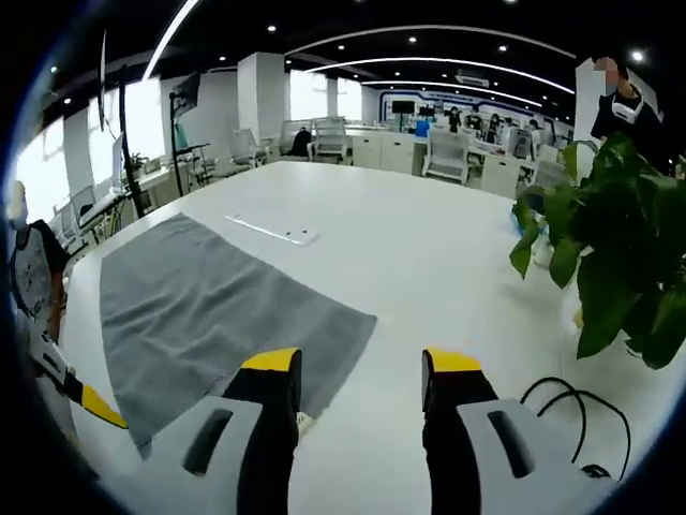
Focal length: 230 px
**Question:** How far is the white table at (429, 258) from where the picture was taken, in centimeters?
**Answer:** Approximately 37.6 centimeters.

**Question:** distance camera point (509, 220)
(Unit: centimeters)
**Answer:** Roughly 52.1 centimeters from the viewpoint.

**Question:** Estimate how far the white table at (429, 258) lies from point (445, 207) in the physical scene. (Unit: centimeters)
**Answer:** It's about 26.3 centimeters.

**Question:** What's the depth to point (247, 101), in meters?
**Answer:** Depth: 3.345 meters.

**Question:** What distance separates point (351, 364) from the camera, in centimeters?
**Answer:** Approximately 21.6 centimeters.

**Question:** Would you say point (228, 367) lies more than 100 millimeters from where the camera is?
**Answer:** Yes.

